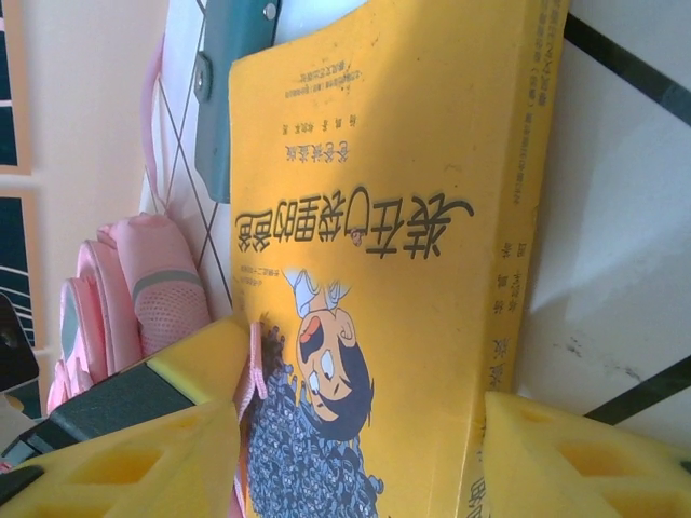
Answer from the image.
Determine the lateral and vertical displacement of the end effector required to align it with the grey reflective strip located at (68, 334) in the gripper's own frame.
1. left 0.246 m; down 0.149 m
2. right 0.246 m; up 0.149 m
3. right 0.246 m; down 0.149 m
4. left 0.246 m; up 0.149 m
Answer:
1
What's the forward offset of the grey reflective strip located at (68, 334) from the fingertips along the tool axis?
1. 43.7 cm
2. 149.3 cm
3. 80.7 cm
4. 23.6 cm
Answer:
4
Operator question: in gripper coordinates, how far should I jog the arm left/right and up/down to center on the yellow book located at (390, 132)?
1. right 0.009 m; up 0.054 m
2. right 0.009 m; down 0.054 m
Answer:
1
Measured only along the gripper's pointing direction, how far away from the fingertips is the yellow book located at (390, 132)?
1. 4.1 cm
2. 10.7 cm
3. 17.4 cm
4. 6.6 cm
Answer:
1
